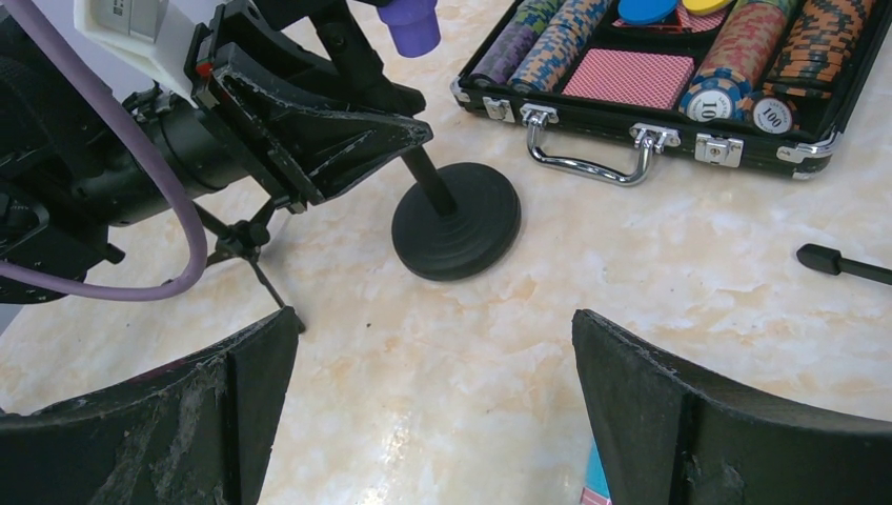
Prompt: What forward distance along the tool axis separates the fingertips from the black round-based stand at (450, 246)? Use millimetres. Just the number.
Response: 157

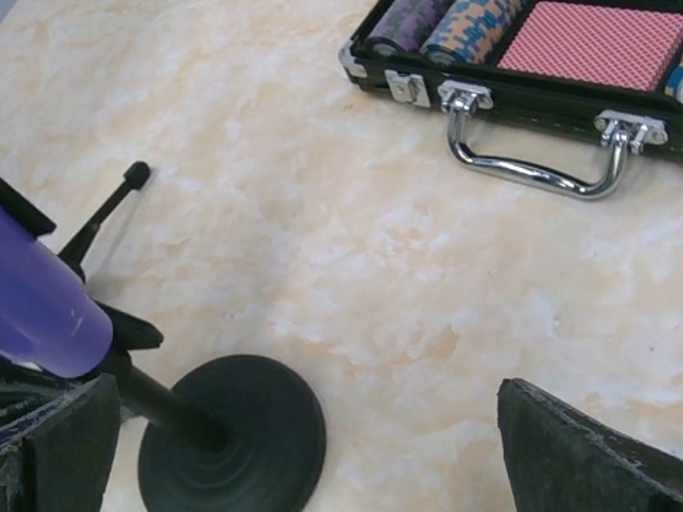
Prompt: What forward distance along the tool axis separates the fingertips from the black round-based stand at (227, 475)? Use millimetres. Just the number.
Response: 63

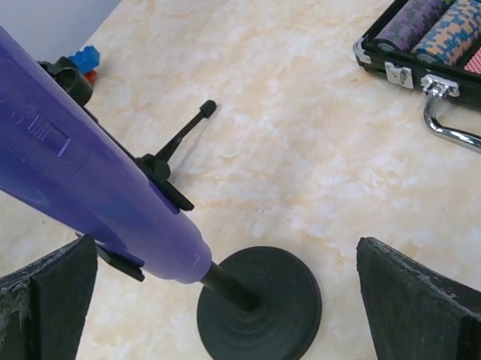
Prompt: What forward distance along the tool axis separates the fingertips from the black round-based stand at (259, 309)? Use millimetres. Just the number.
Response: 69

